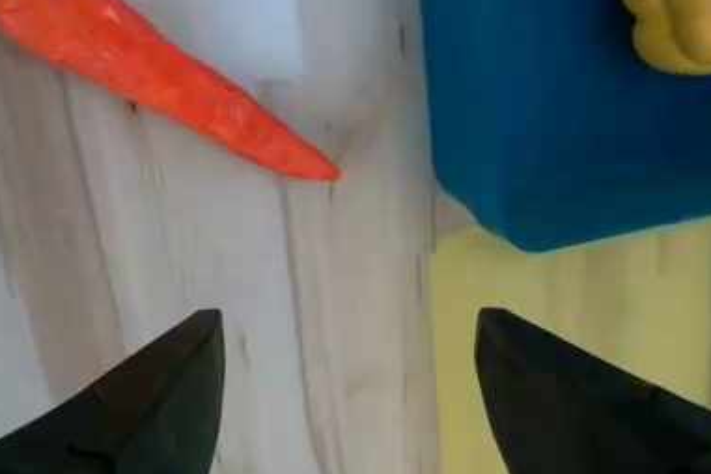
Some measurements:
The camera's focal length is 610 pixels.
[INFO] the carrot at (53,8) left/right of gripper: left
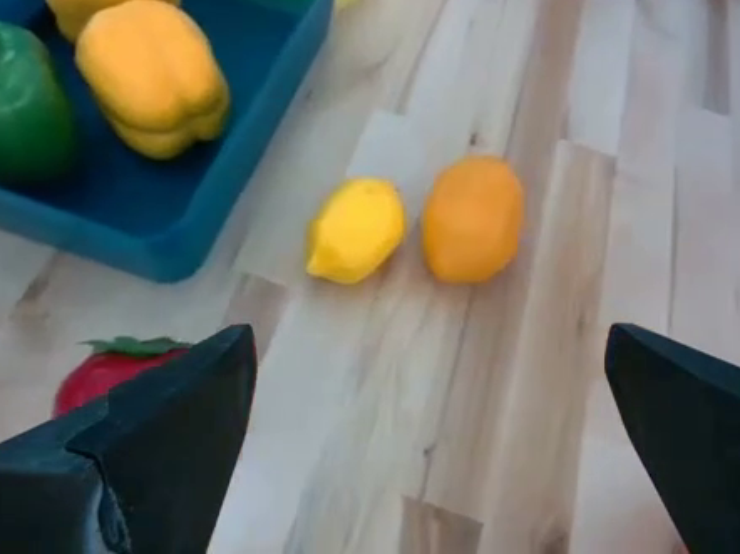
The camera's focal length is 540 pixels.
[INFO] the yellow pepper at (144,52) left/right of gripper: left
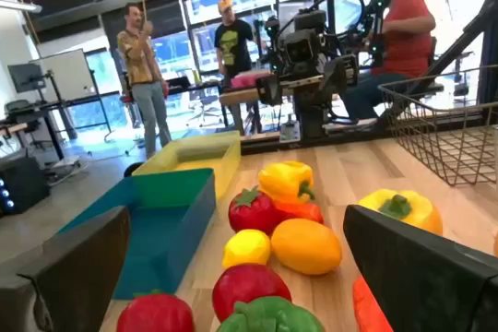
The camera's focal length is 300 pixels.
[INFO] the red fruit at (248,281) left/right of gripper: right
